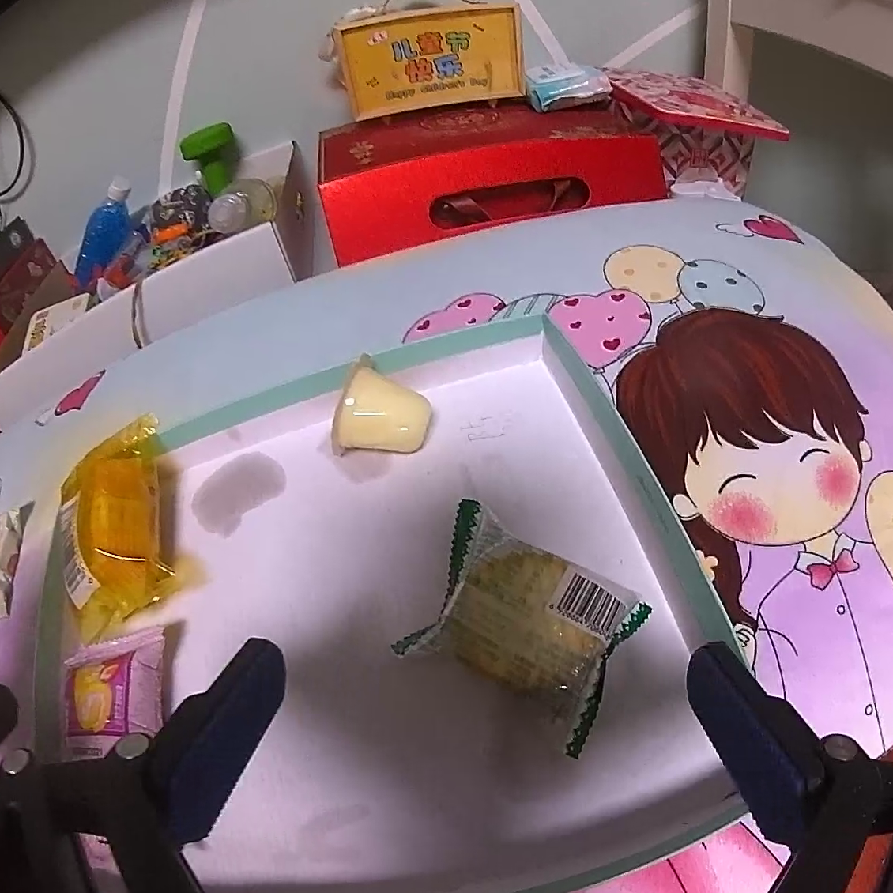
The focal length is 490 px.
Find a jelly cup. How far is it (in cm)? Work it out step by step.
Pixel: (383, 418)
Edges: (339, 400), (430, 429)
Apparent span = sqrt((430 - 339)^2 + (429 - 400)^2) = 96 px
Physical span: about 4.3 cm
Depth = focal length * physical span / apparent span = 490 * 4.3 / 96 = 21.9 cm
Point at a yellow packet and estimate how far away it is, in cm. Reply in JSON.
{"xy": [114, 521], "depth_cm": 17.8}
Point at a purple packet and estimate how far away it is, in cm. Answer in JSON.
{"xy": [107, 687], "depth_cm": 14.2}
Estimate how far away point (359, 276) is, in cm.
32.4
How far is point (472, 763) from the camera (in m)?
0.15
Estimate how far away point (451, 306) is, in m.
0.29
